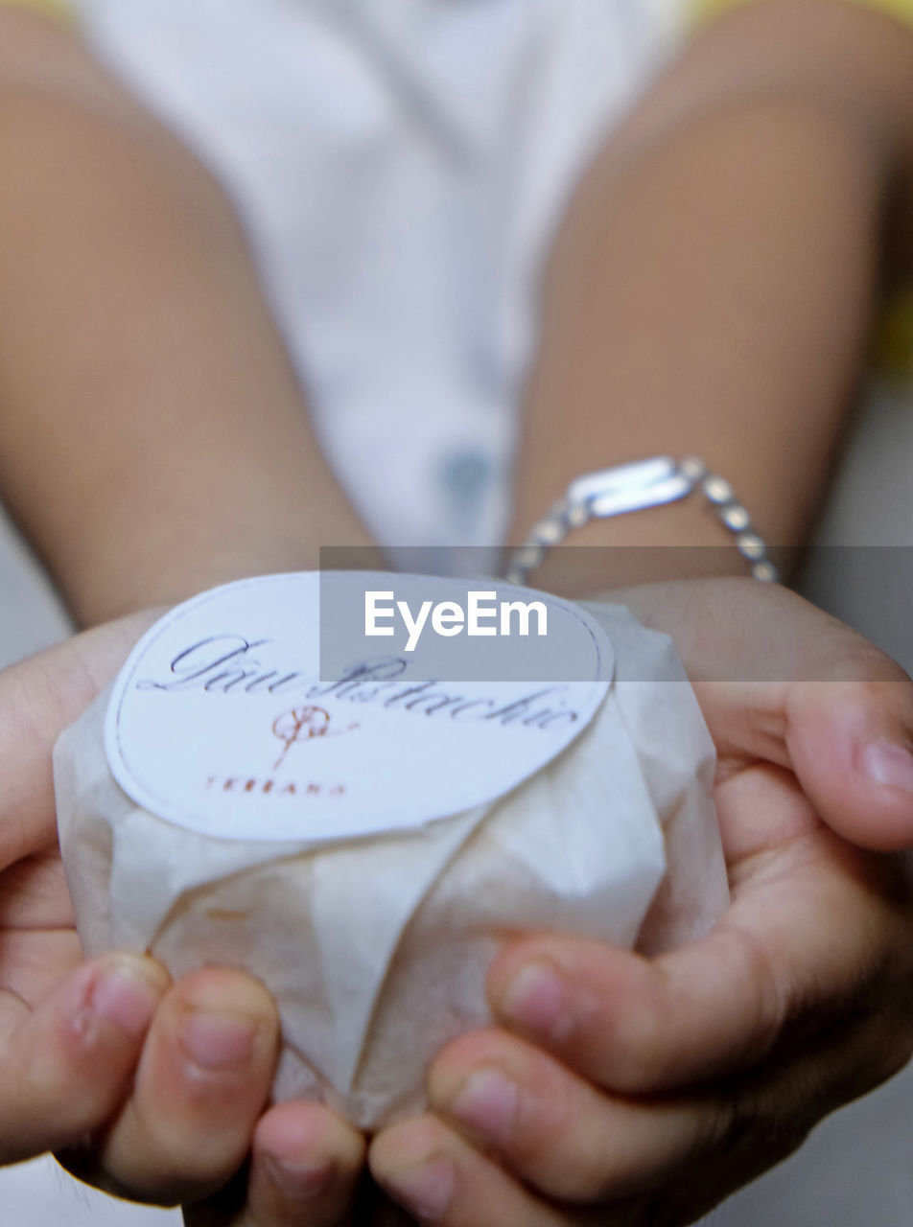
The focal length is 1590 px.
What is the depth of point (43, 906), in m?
0.22
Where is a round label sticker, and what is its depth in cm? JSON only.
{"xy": [347, 701], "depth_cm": 19.6}
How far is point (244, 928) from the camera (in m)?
0.18
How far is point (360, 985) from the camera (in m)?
0.18
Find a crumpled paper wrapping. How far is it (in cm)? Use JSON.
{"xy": [412, 890], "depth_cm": 17.7}
